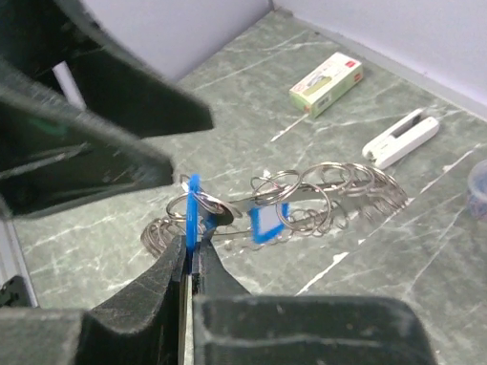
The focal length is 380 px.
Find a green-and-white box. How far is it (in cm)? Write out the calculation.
Pixel: (327, 82)
Edges: (297, 107), (356, 60)
Apparent span = √((356 − 297)² + (107 − 60)²) = 75 px
Physical span ≈ 12.0 cm
Distance = focal length × physical span ÷ apparent span = 380 × 12.0 ÷ 75 = 60.8 cm
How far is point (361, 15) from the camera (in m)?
0.640
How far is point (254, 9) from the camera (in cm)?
82.4
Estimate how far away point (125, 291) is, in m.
0.089
